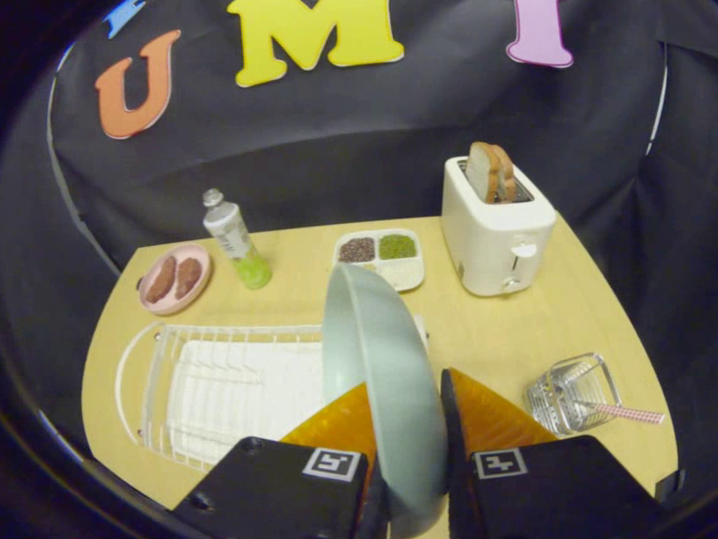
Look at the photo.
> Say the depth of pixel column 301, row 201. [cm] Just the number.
66.1
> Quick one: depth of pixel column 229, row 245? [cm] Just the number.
45.0
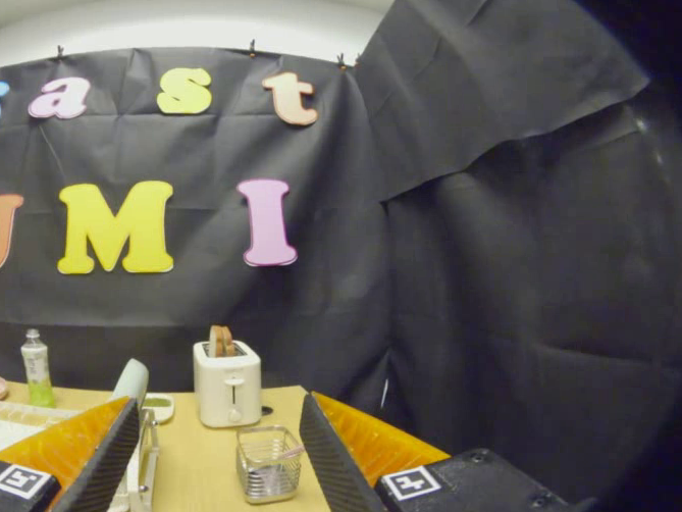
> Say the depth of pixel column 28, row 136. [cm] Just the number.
57.1
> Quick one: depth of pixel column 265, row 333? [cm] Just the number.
87.4
